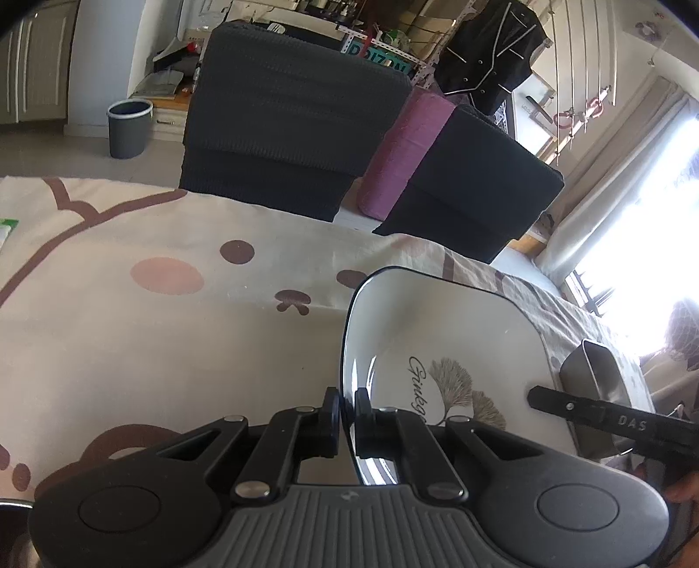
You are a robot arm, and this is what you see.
How far apart are the point at (406, 149) and point (525, 199) in real space, point to point? In millimetres, please. about 847 mm
The point at (406, 149) further away than the white square plate at (446, 341)? yes
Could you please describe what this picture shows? A black gripper is in front of a pale plate on a patterned tablecloth, with dark chairs, a bright window and a cluttered room behind.
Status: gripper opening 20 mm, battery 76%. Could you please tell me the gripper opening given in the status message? 20 mm
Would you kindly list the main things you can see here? I can see a gripper, a plate, a tablecloth, chairs, a bin, a curtain and part of a person's hand.
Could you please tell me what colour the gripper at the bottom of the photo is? The gripper is black.
Please tell me whether the tablecloth at (153, 315) or point (171, 67) is farther from the camera. point (171, 67)
Depth comparison between point (328, 240) and point (527, 178): which is farther? point (527, 178)
